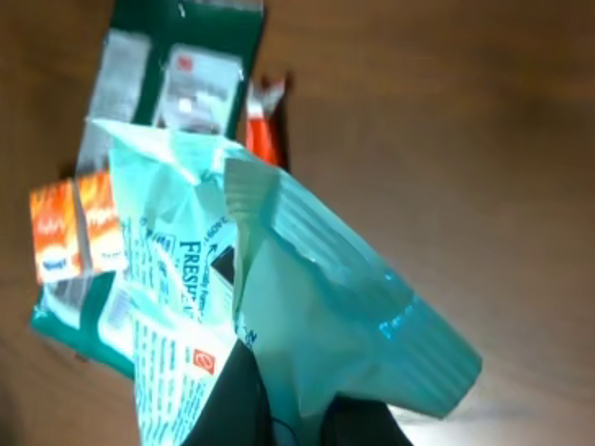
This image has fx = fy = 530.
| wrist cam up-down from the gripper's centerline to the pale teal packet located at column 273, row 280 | up by 21 mm |
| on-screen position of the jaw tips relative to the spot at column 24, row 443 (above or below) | above |
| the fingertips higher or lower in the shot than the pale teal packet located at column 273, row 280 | lower |
